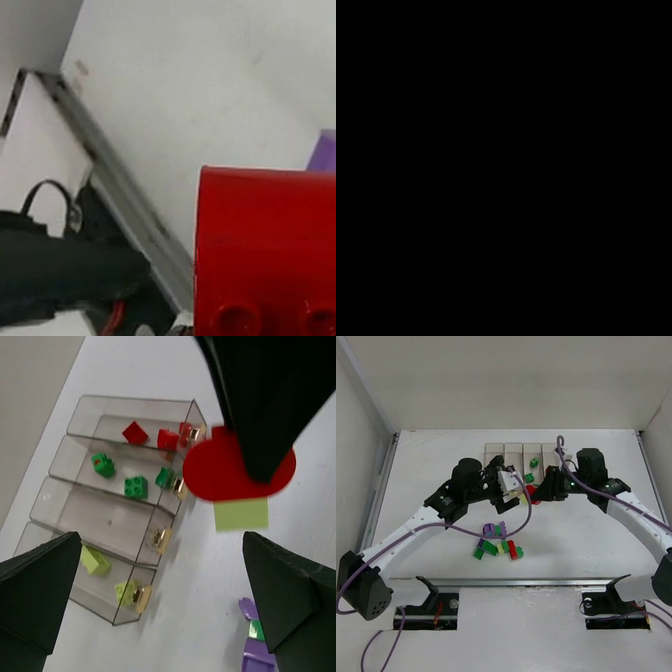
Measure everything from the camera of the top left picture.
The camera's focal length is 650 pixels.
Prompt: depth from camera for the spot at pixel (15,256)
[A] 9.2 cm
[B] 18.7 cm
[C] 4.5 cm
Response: [B]

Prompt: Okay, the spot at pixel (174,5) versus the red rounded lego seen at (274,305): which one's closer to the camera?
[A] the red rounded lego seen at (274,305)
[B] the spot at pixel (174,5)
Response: [A]

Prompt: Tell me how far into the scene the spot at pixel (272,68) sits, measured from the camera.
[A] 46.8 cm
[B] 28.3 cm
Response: [A]

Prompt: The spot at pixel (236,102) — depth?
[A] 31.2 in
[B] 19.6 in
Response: [B]

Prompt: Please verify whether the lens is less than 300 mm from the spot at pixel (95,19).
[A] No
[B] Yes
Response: [A]

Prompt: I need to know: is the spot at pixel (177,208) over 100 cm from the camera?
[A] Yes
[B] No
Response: [B]

